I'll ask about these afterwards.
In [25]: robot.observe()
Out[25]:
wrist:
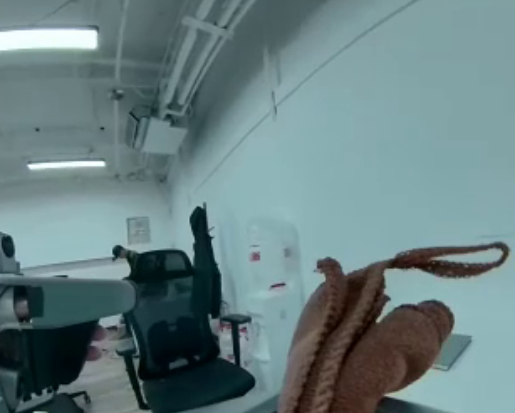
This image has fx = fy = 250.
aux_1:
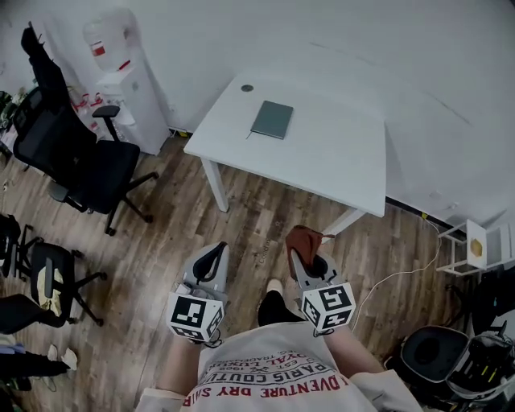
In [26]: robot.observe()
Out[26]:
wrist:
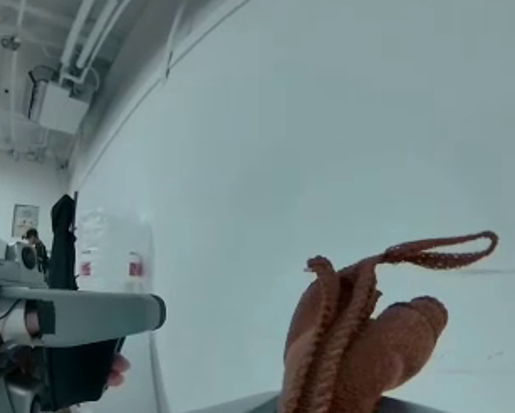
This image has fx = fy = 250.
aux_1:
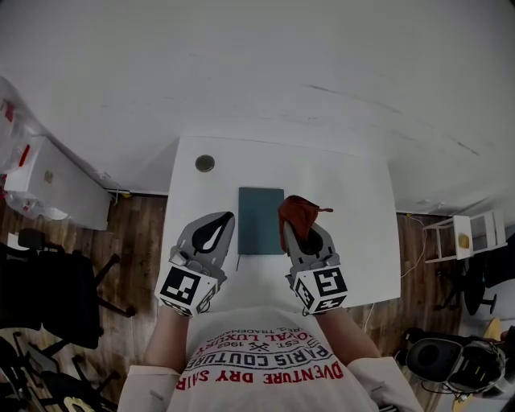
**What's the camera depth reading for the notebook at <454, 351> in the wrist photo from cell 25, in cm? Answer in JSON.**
{"answer_cm": 44}

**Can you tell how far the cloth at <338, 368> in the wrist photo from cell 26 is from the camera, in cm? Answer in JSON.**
{"answer_cm": 6}

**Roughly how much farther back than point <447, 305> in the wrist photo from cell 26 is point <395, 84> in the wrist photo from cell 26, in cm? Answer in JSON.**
{"answer_cm": 16}

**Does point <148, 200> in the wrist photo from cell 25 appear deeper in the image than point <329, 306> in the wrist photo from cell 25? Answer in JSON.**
{"answer": true}

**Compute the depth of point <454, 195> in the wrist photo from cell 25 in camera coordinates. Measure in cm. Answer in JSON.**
{"answer_cm": 74}

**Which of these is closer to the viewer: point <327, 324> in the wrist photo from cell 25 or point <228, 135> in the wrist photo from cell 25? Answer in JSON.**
{"answer": "point <327, 324> in the wrist photo from cell 25"}

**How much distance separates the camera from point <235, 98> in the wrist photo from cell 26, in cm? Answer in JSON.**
{"answer_cm": 83}

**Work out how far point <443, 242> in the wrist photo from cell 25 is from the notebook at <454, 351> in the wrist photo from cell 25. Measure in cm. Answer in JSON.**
{"answer_cm": 45}

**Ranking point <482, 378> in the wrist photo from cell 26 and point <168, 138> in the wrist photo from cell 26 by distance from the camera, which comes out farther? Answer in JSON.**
{"answer": "point <168, 138> in the wrist photo from cell 26"}

